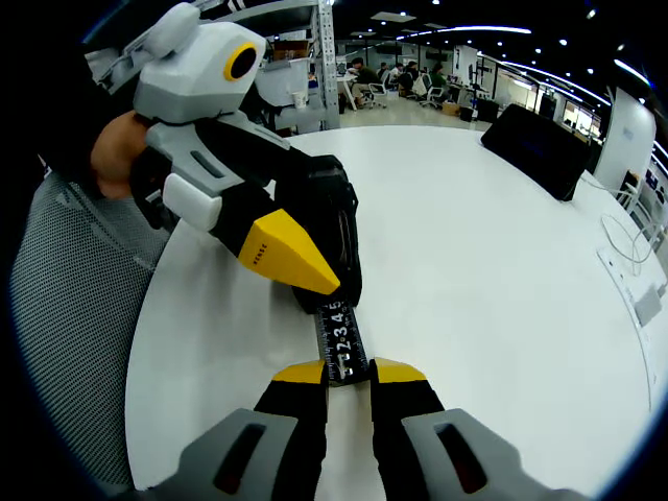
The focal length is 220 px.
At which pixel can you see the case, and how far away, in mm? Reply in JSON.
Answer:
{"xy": [332, 230], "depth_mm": 115}

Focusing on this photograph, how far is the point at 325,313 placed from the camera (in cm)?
13.0

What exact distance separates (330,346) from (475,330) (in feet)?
0.322

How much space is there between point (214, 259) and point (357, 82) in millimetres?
4704

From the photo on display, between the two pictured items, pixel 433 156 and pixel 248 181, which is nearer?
pixel 248 181

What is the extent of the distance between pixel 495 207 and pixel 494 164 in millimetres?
157

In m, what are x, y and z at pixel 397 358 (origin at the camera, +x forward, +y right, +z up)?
(0.122, 0.033, -0.062)

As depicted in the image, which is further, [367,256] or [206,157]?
[367,256]

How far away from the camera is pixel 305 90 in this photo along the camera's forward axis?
0.865 m

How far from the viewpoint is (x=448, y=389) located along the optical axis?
0.104 m

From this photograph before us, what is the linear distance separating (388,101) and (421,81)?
0.932 m

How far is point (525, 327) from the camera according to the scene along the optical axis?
12.0cm

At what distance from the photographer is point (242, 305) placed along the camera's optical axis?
0.155 m

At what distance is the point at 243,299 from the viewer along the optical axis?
0.519 feet

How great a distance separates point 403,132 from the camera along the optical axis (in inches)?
15.45

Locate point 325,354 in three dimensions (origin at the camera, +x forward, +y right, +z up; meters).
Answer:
(0.113, -0.010, -0.054)

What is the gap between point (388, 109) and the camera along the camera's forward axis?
3.541m

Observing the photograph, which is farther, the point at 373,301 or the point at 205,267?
the point at 205,267
